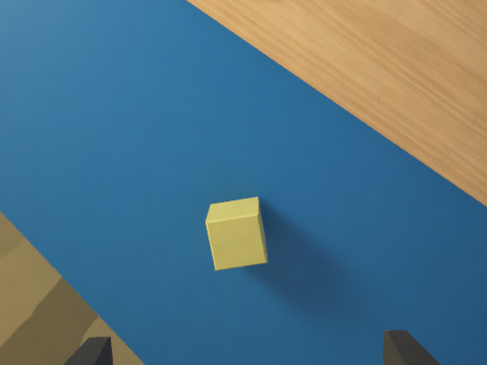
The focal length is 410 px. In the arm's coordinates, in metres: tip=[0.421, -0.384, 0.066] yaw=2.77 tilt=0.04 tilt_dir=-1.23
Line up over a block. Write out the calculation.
Block: pixel (236, 233)
Going straight down, the gripper lands at: (250, 191)
Offset right in the picture ~ -0.008 m
Offset up in the picture ~ -0.014 m
Picture right, in the arm's axes = (cos(yaw), sin(yaw)) = (cos(2.77), sin(2.77)) = (-0.932, 0.363)
Picture up, in the arm's axes = (-sin(yaw), cos(yaw)) = (-0.363, -0.932)
Move = offset right * picture right + offset up * picture up = -0.008 * (-0.932, 0.363) + (-0.014) * (-0.363, -0.932) = (0.013, 0.010) m
Goal = tip + move = (0.421, -0.384) + (0.013, 0.010) = (0.434, -0.374) m
Distance to move = sqrt(0.013**2 + 0.010**2) = 0.016 m
Already lined up (within 0.02 m)? 0.016 < 0.02, so yes
